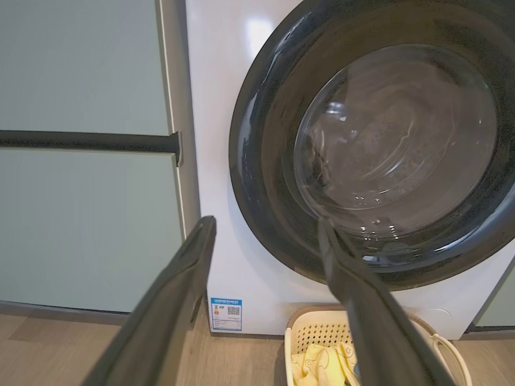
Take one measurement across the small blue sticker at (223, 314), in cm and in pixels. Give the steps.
True size ≈ 6.7 cm
Endpoints: (211, 314), (241, 314)
Size in the image = 241 − 211 = 30 px
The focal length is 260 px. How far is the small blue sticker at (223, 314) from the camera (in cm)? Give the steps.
Depth = focal length × true size / size in the image = 260 × 6.7 / 30 = 58.1 cm
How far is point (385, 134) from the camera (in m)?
0.394
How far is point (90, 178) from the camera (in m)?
0.428
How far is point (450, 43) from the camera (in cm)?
31.3
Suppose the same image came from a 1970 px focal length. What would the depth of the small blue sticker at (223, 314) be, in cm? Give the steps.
Depth = focal length × true size / size in the image = 1970 × 6.7 / 30 = 440.0 cm
